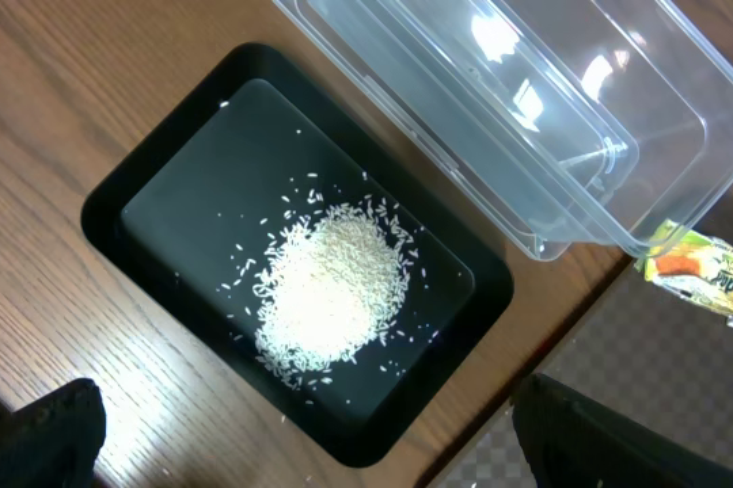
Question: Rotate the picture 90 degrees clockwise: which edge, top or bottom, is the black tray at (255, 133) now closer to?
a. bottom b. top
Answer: b

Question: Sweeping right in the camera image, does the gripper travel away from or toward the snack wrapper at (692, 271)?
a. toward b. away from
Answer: a

